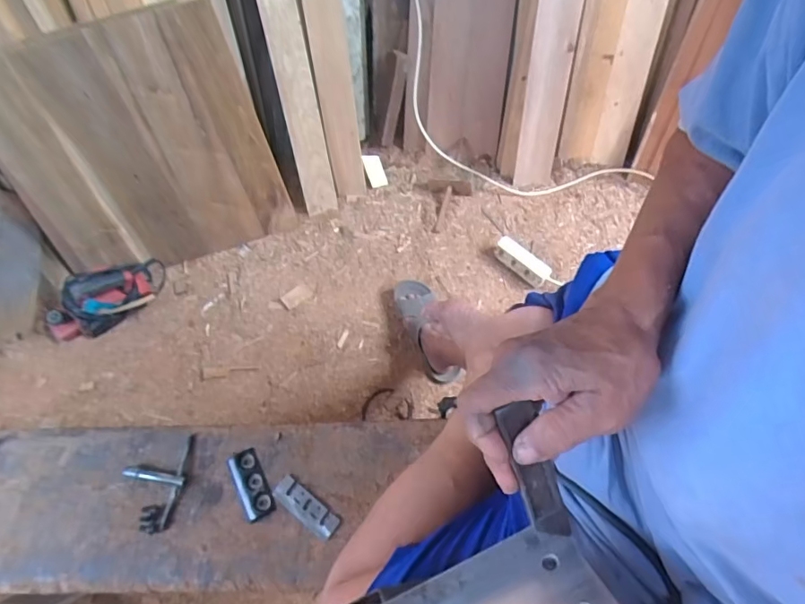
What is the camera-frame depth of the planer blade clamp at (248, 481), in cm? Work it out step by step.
Edges: (239, 452), (263, 517)
Real size across the line of sight ≈ 7.9 cm
Size in pixels = √((263 - 239)² + (517 - 452)²) = 69 px
Focal length ≈ 510 px
Depth = focal length · real size / size in pixels = 510 · 7.9 / 69 = 58.4 cm
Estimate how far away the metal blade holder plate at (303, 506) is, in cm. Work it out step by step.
Edges: (277, 483), (335, 533)
Real size across the line of sight ≈ 8.5 cm
Size in pixels = √((335 - 277)² + (533 - 483)²) = 77 px
Depth = focal length · real size / size in pixels = 510 · 8.5 / 77 = 56.3 cm
